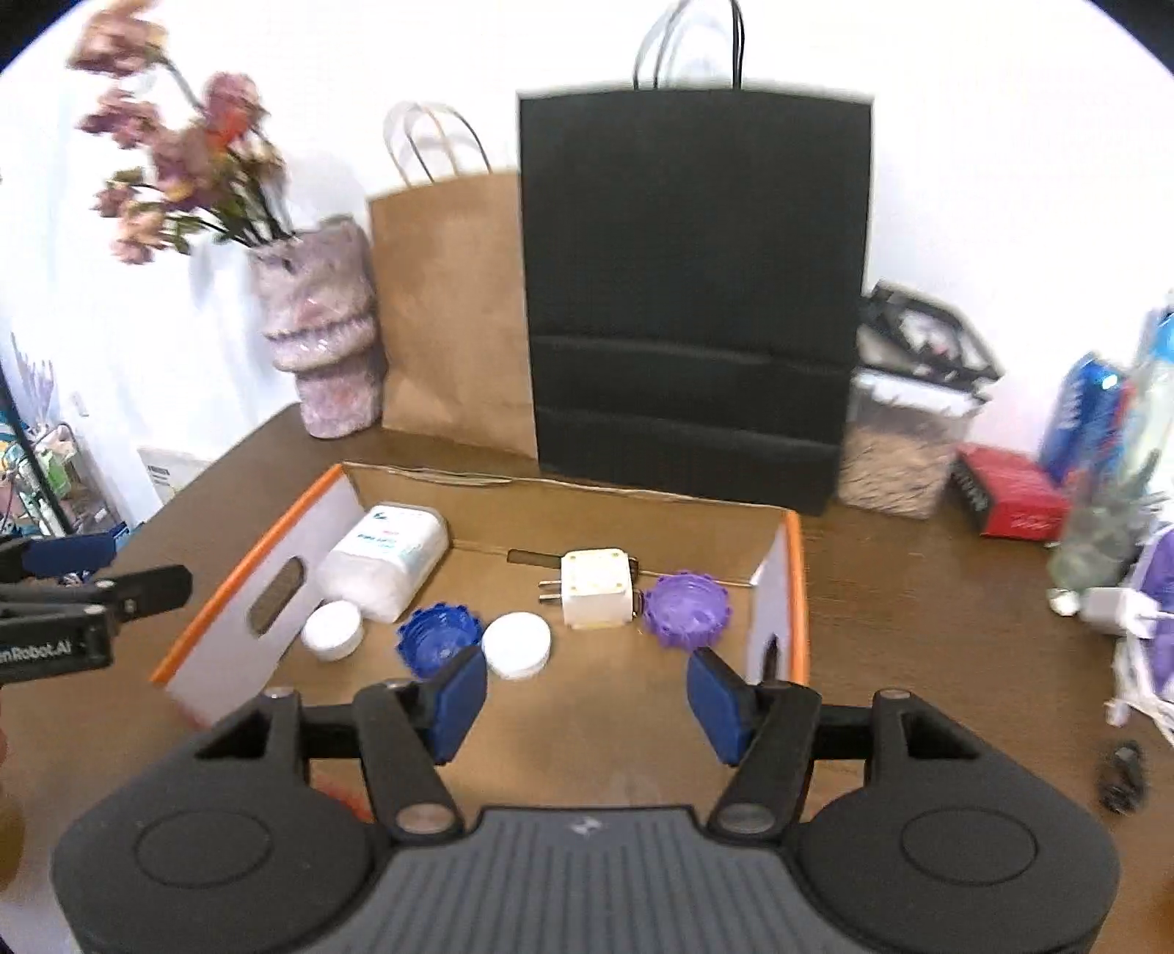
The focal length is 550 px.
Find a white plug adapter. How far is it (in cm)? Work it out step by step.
Position in the image: (597, 587)
Endpoints: (594, 550), (600, 628)
Size in the image = sqrt((600 - 594)^2 + (628 - 550)^2) = 78 px
True size ≈ 5.0 cm
Distance = focal length * true size / size in the image = 550 * 5.0 / 78 = 35.3 cm
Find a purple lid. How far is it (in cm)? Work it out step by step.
Position in the image: (687, 607)
Endpoints: (643, 620), (730, 603)
Size in the image = sqrt((730 - 643)^2 + (620 - 603)^2) = 89 px
True size ≈ 5.4 cm
Distance = focal length * true size / size in the image = 550 * 5.4 / 89 = 33.4 cm
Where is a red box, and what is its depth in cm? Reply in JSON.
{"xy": [1009, 491], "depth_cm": 36.6}
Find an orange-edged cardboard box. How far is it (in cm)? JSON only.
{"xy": [242, 602], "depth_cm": 29.7}
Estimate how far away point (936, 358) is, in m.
0.324
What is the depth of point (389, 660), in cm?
33.1
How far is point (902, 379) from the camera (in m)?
0.336
